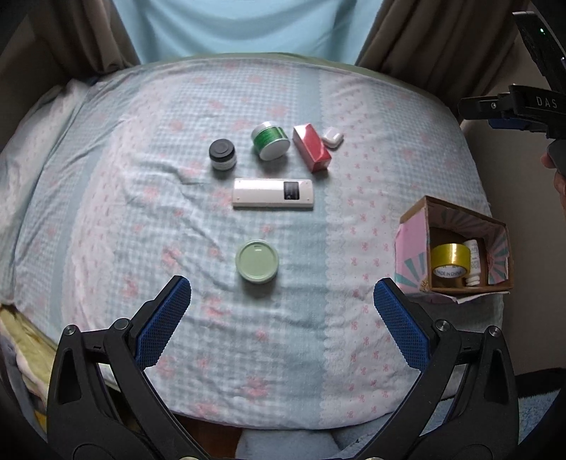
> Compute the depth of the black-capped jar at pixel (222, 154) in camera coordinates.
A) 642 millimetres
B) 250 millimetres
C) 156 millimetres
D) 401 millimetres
D)
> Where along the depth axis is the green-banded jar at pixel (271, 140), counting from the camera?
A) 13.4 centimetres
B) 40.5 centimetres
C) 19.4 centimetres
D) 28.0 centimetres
B)
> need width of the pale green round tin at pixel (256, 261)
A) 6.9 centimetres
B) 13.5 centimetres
A)
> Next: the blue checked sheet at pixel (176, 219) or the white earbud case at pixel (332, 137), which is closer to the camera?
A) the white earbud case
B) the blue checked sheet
B)
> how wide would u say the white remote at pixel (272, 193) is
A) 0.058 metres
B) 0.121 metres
A)
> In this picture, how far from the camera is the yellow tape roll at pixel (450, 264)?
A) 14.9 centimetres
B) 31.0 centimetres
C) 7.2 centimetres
B)
